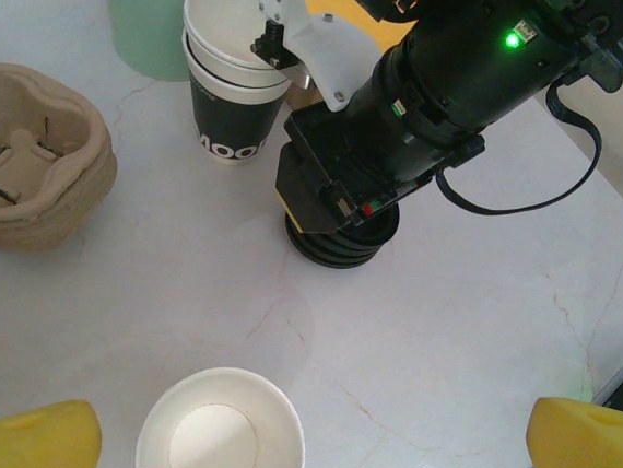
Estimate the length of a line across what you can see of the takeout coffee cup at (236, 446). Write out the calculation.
Actual span ~ 8.7 cm
Edges: (137, 446), (303, 446)
Apparent span = 303 - 137 = 166 px
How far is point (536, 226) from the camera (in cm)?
46.3
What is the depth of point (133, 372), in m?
0.310
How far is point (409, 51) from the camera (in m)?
0.187
